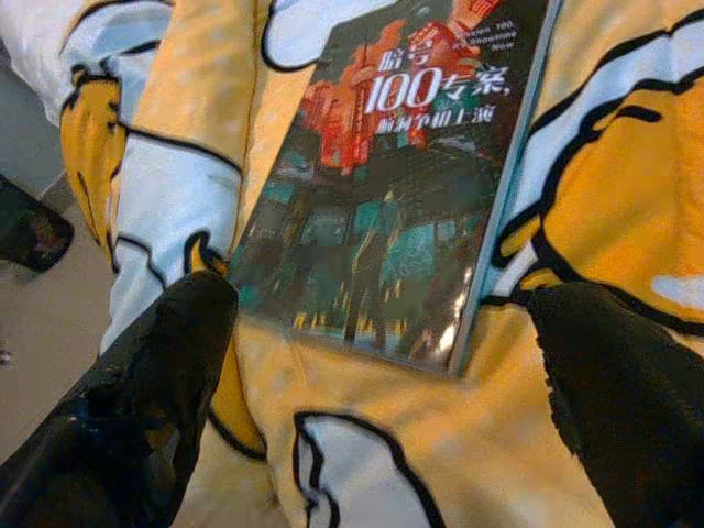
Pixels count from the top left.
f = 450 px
[request] Estimate depth: the spot at (548, 505). In m, please.
[reply] 0.132 meters.
[request] Which object, the spot at (661, 298) or the spot at (204, 156), has more distance to the camera?
[reply] The spot at (204, 156).
[request] Which of the spot at (182, 169) and the spot at (490, 275) is at the greater distance from the camera?
[reply] The spot at (182, 169).
[request] closer to camera: the spot at (466, 387) or the spot at (272, 306)?
[reply] The spot at (466, 387).
[request] Distance, the spot at (272, 306) to the spot at (661, 298), in m?
[reply] 0.156 meters.
